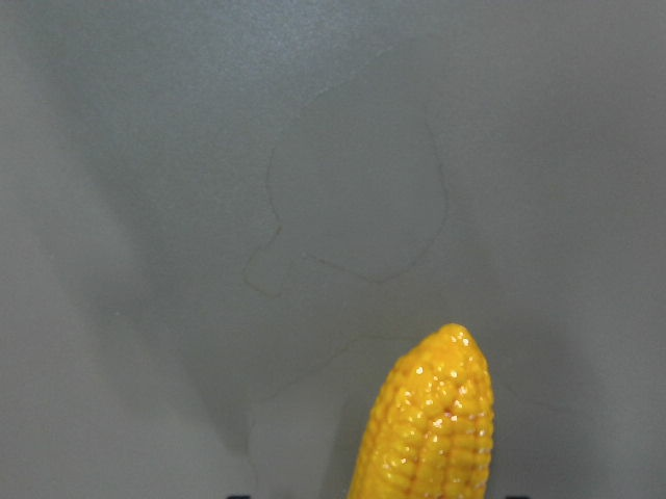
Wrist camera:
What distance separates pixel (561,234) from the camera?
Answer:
16.6 cm.
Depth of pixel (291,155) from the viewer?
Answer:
17.0 cm.
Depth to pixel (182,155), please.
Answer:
17.3 cm.
